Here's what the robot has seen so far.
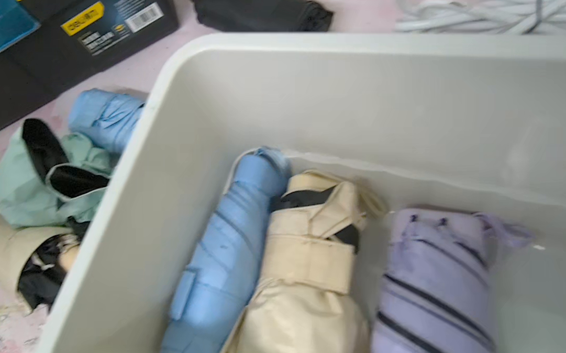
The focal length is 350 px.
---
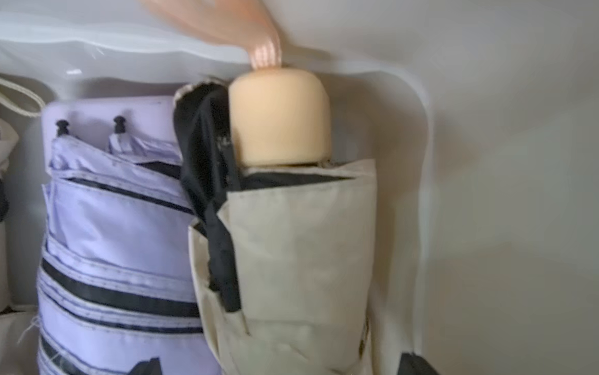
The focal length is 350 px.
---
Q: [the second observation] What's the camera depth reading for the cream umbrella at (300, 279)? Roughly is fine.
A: 9 cm from the camera.
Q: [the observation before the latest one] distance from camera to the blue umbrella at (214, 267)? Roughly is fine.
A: About 23 cm.
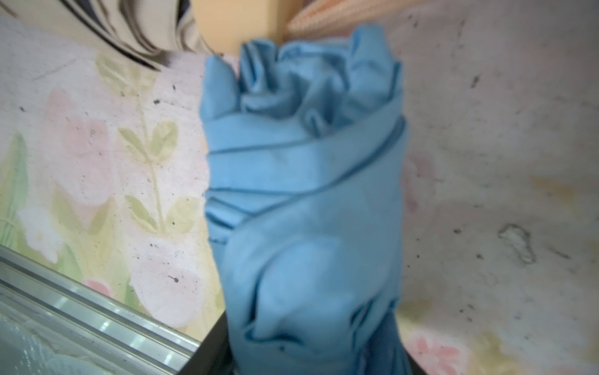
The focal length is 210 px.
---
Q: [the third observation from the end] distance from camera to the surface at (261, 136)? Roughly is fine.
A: 27 cm or so.
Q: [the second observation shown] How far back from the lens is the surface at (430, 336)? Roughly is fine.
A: 14 cm or so.
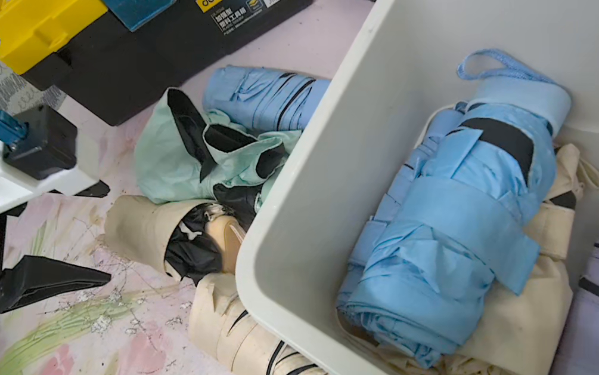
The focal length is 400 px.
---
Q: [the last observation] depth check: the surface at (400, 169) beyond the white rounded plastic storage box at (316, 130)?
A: yes
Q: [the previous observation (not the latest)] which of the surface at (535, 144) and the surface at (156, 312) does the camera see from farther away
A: I'd go with the surface at (156, 312).
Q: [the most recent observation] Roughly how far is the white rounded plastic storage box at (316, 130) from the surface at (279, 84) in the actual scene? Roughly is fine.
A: 21 cm
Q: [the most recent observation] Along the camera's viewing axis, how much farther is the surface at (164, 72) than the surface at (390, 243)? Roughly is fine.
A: I'd say 31 cm.
